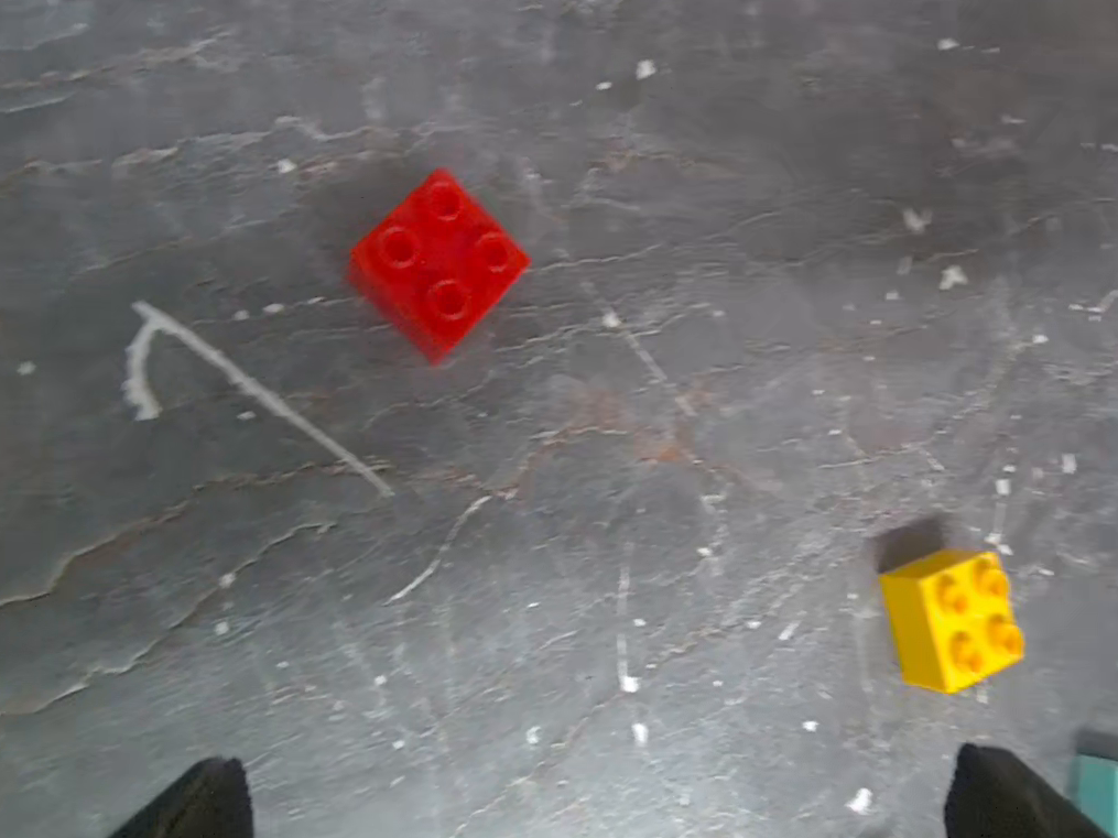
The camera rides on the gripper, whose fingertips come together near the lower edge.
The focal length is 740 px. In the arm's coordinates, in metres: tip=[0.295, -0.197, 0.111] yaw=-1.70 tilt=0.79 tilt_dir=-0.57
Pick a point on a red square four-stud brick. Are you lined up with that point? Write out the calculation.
Red square four-stud brick: at (441, 262)
Going straight down, the gripper lands at: (450, 699)
Error right in the image ~ -0.011 m
Error up in the image ~ 0.095 m
Image right, in the arm's axes = (cos(yaw), sin(yaw)) = (cos(-1.70), sin(-1.70)) = (-0.129, -0.992)
Image up, in the arm's axes = (-sin(yaw), cos(yaw)) = (0.992, -0.129)
Move = error right * image right + error up * image up = -0.011 * (-0.129, -0.992) + 0.095 * (0.992, -0.129) = (0.096, -0.001) m
Goal = tip + move = (0.295, -0.197) + (0.096, -0.001) = (0.391, -0.198) m
Distance to move = sqrt(0.096**2 + (-0.001)**2) = 0.096 m
Lined up (within 0.02 m)? 0.096 >= 0.02, so no
